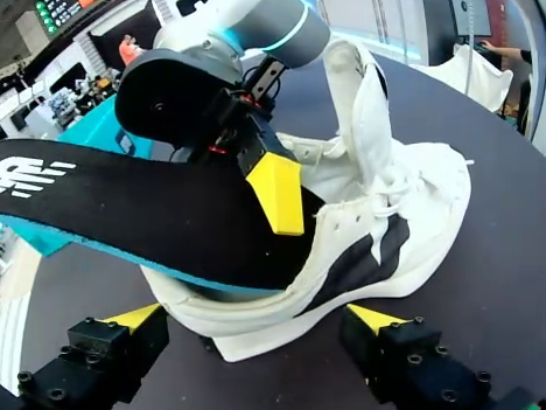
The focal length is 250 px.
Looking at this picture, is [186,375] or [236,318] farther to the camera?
[186,375]

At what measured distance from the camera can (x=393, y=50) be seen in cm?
263.8

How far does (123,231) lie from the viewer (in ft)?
0.250

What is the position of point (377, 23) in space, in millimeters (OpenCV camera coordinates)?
(1605, -2695, 2705)

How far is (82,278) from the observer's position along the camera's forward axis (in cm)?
28.8

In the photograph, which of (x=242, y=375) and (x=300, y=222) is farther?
(x=242, y=375)

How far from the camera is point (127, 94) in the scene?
0.132 m

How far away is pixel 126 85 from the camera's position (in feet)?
0.421

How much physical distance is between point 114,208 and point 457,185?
21.8cm

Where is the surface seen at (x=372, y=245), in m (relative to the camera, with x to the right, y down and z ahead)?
(0.062, 0.024, 0.142)

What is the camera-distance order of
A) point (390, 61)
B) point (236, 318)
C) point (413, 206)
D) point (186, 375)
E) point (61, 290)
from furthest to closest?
1. point (390, 61)
2. point (61, 290)
3. point (186, 375)
4. point (413, 206)
5. point (236, 318)

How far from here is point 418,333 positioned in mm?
65

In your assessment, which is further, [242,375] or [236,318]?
[242,375]

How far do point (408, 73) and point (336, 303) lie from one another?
0.531 meters

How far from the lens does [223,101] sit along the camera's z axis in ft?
0.518

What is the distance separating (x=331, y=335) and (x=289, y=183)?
0.419 feet

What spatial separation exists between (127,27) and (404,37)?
23.149 feet

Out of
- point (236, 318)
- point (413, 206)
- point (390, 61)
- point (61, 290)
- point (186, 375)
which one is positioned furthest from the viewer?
point (390, 61)

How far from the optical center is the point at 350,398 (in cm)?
13.3

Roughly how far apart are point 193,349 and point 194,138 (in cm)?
18.3

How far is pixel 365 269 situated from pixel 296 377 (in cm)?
10.0

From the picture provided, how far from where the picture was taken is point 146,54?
0.433 feet

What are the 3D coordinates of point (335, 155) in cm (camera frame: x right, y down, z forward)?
(4.4, -3.4, 16.7)
